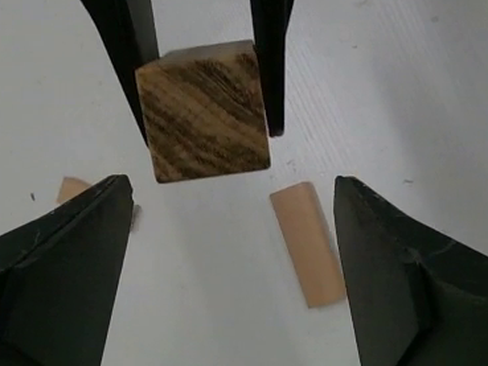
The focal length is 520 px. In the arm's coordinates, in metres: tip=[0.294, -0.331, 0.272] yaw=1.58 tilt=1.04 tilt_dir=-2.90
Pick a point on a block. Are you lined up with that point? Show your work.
Block: at (199, 93)
Spot straight below the gripper: (228, 189)
Error right in the image ≈ 0.002 m
Error up in the image ≈ 0.024 m
Image right, in the arm's axes = (cos(yaw), sin(yaw)) = (cos(1.58), sin(1.58)) = (-0.009, 1.000)
Image up, in the arm's axes = (-sin(yaw), cos(yaw)) = (-1.000, -0.009)
Move = error right · image right + error up · image up = 0.002 · (-0.009, 1.000) + 0.024 · (-1.000, -0.009) = (-0.024, 0.002) m
Goal = tip + move = (0.294, -0.331) + (-0.024, 0.002) = (0.270, -0.329) m
Distance to move = √((-0.024)² + 0.002²) = 0.024 m
Lined up (within 0.02 m)? 0.024 ≥ 0.02, so no
